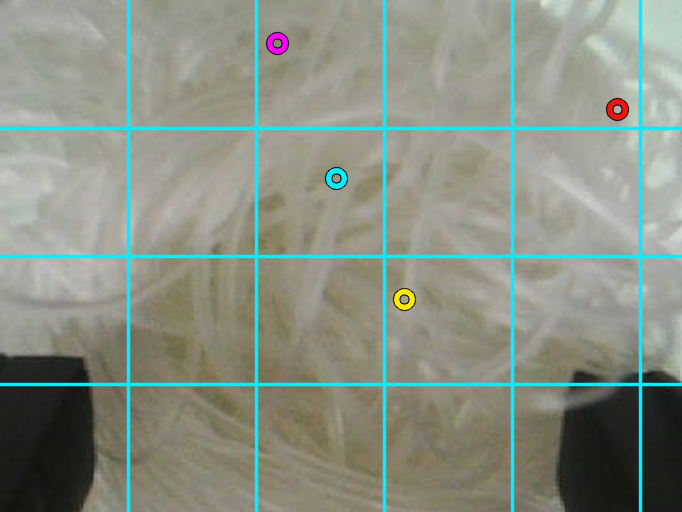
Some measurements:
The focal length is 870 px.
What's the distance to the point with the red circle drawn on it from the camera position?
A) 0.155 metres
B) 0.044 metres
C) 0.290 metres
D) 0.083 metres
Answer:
A
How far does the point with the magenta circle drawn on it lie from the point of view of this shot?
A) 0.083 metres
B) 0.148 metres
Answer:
B
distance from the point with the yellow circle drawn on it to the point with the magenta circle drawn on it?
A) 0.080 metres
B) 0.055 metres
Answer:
B
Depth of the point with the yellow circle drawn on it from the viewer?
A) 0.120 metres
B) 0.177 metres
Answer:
A
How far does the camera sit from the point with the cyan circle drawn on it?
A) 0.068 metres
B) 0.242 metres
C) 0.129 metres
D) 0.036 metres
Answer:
C
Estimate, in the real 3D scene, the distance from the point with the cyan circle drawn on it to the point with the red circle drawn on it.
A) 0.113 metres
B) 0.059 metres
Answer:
B
